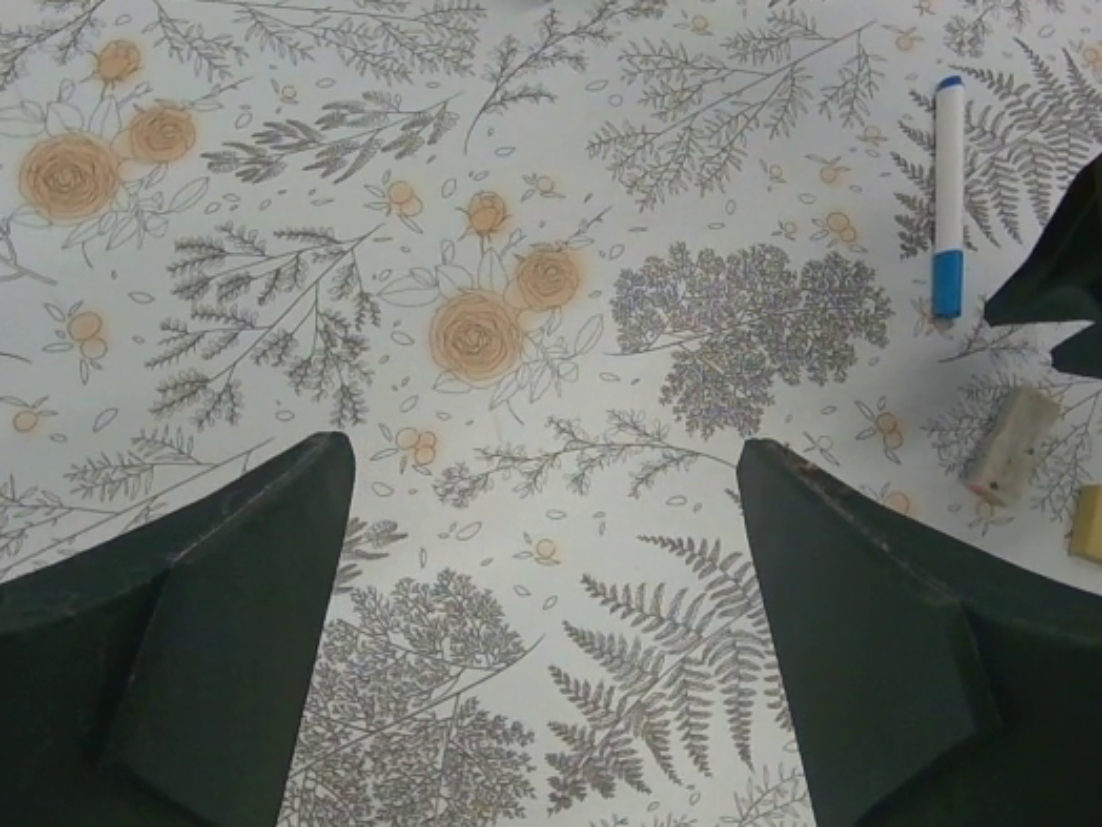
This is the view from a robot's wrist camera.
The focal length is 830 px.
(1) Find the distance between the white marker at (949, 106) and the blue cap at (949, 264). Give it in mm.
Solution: 82 millimetres
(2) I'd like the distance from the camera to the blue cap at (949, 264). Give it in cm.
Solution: 38.1 centimetres
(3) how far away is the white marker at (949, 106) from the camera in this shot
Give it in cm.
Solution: 40.0 centimetres
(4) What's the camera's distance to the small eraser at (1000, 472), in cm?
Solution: 35.9 centimetres
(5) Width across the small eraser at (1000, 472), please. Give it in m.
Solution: 0.023 metres
